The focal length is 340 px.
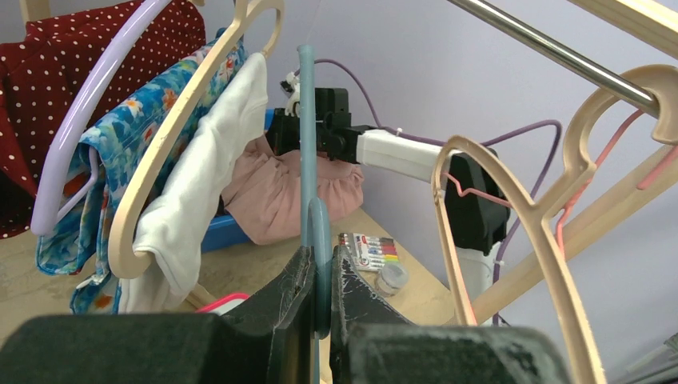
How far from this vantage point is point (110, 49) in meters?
0.186

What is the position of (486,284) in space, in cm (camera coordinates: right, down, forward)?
(19.6, 12.2, 47.1)

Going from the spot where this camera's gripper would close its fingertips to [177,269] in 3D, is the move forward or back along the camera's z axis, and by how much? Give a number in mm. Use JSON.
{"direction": "forward", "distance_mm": 120}

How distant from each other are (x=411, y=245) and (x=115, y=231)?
772mm

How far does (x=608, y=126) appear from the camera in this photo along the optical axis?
0.617m

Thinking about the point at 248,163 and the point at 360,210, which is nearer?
the point at 248,163

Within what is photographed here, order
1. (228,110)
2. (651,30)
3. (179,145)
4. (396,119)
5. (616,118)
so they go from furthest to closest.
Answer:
(396,119), (616,118), (228,110), (179,145), (651,30)

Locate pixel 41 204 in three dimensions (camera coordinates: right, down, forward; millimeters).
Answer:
(-159, 5, 179)

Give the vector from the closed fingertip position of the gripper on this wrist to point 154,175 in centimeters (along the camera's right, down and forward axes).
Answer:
(-10.8, -3.7, 6.0)

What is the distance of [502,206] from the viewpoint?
47.2 cm

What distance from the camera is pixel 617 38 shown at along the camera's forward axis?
0.557 metres

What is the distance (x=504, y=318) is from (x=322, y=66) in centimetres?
78.3

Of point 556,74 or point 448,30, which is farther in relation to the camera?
point 448,30

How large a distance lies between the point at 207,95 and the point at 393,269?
0.544m

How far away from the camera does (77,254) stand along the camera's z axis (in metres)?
0.277

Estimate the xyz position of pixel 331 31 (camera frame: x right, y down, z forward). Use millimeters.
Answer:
(-32, -411, 859)

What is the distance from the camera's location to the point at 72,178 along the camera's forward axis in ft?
0.700

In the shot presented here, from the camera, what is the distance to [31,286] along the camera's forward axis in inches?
19.49

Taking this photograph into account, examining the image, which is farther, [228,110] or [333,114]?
[333,114]

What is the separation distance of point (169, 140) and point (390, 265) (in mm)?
613

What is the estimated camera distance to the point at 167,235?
256mm

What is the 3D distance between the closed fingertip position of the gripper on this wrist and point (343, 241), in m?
0.653

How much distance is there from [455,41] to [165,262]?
26.67 inches

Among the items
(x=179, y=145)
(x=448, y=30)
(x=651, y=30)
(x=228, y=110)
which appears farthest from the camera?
(x=448, y=30)

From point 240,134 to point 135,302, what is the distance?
9.82 inches

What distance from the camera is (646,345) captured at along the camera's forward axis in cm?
66.2

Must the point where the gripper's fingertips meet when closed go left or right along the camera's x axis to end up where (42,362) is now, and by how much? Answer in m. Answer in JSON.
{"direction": "left", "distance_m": 0.019}
